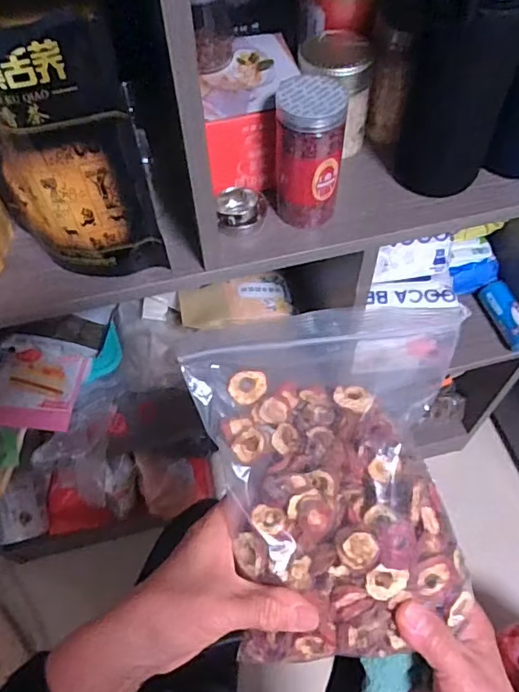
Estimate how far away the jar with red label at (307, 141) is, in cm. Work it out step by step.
Opposite edges: (312, 74), (309, 227)
True size ≈ 13.7 cm
Size in the image = √((312 − 309)² + (227 − 74)²) = 153 px
Focal length ≈ 540 px
Distance = focal length × true size / size in the image = 540 × 13.7 / 153 = 48.4 cm
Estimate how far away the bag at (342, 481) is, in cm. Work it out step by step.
Opposite edges: (324, 310), (324, 658)
True size ≈ 21.3 cm
Size in the image = 658 − 310 = 348 px
Distance = focal length × true size / size in the image = 540 × 21.3 / 348 = 33.1 cm
